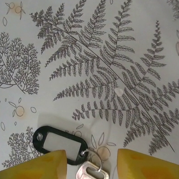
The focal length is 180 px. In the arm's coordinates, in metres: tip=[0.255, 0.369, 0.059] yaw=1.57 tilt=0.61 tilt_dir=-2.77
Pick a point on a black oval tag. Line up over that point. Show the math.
Black oval tag: at (60, 144)
Where the gripper would land: (105, 144)
Gap right in the image ≈ -0.037 m
Gap up in the image ≈ -0.001 m
Image right, in the arm's axes = (cos(yaw), sin(yaw)) = (cos(1.57), sin(1.57)) = (0.001, 1.000)
Image up, in the arm's axes = (-sin(yaw), cos(yaw)) = (-1.000, 0.001)
Move = gap right · image right + gap up · image up = -0.037 · (0.001, 1.000) + (-0.001) · (-1.000, 0.001) = (0.001, -0.037) m
Target = tip + move = (0.255, 0.369) + (0.001, -0.037) = (0.256, 0.332) m
Length of the move = √(0.001² + (-0.037)²) = 0.037 m
Already lined up (within 0.02 m)? 0.037 ≥ 0.02, so no
